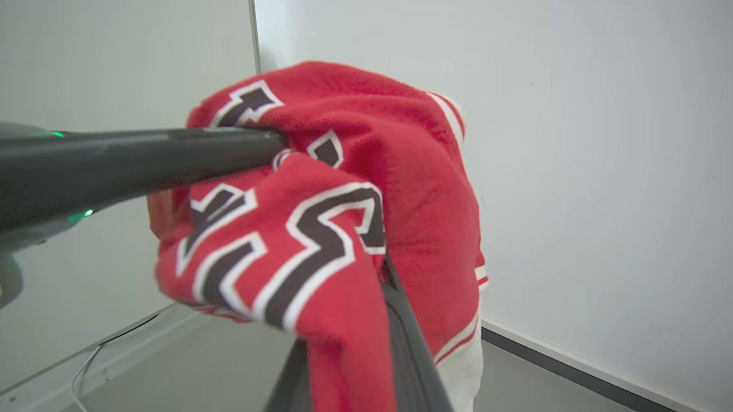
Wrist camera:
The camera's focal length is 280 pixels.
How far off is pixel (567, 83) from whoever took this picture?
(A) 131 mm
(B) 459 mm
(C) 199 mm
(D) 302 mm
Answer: B
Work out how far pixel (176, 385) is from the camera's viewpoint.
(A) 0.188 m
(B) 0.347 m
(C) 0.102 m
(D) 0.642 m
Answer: D
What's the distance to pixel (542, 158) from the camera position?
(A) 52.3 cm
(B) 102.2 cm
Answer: A
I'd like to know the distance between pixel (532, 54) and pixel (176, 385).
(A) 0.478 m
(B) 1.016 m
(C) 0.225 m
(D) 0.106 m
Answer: B
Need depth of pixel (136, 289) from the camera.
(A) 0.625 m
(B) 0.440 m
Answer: A
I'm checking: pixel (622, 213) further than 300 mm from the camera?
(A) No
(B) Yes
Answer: B
